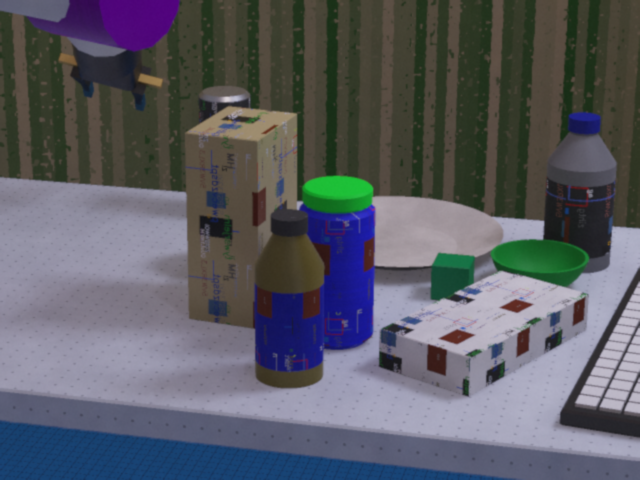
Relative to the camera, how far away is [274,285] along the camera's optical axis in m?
1.322

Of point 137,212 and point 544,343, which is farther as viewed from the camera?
point 137,212

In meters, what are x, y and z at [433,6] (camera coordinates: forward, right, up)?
(3.935, 0.268, 0.551)

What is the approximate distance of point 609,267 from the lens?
1.617 m

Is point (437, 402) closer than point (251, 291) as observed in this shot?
Yes

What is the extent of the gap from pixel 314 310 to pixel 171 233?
0.400 metres

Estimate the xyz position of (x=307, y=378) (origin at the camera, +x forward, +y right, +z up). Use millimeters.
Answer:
(1351, -10, -112)

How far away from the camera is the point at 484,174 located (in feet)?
13.463

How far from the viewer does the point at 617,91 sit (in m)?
4.098

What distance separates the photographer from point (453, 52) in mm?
3983

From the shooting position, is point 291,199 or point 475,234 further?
point 475,234

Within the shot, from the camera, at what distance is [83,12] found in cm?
147.1

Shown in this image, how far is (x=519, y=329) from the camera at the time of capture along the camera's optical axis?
1379 millimetres

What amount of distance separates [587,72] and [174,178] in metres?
1.038

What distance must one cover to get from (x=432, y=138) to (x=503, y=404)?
9.024ft

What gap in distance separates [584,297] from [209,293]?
0.328 m

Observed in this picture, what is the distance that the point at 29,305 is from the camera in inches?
59.64
